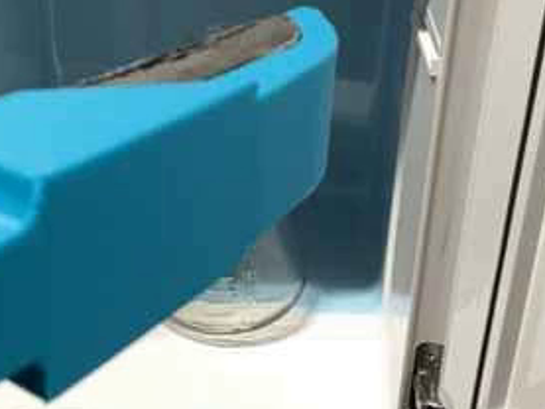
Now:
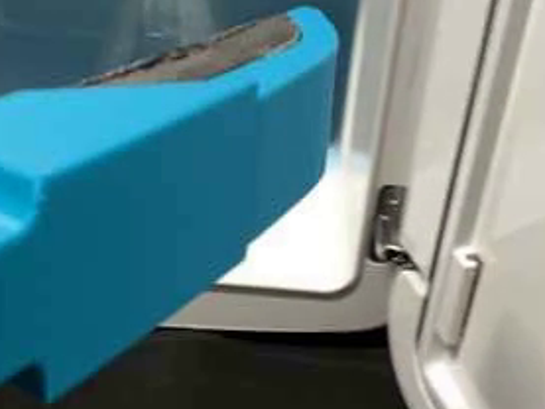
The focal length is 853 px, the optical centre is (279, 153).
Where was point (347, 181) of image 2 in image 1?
[388, 328]
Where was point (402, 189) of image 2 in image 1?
[439, 346]
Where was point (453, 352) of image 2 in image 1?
out of view
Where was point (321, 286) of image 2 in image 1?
out of view
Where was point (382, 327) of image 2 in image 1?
out of view
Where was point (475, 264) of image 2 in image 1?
out of view
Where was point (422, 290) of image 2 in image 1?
out of view
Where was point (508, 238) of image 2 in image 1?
out of view
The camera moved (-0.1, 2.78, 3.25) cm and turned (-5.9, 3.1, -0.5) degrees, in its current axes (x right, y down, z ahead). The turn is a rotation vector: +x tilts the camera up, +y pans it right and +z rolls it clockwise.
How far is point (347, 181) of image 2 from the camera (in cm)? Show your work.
Match in image 1: (388, 328)
Lens distortion: small
Without the rotation = (388, 328) rotated by (5.9, -3.1, 0.5) degrees = (339, 238)
Parallax in y = 238 - 181 = 57 px
Pixels from centre = 238 - 153 = 85 px
Depth = (focal length * move down - pixels from centre * move ahead) / parallax = (853 * 2.78 - 85 * 3.25) / 57 = (2371.34 - 276.25) / 57 = 2095.09 / 57 = 36.8 cm
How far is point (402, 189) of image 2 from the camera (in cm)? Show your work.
Match in image 1: (439, 346)
Lens distortion: small
Without the rotation = (439, 346) rotated by (5.9, -3.1, 0.5) degrees = (388, 255)
Parallax in y = 255 - 189 = 66 px
Pixels from centre = 255 - 153 = 102 px
Depth = (focal length * move down - pixels from centre * move ahead) / parallax = (853 * 2.78 - 102 * 3.25) / 66 = (2371.34 - 331.5) / 66 = 2039.84 / 66 = 30.9 cm
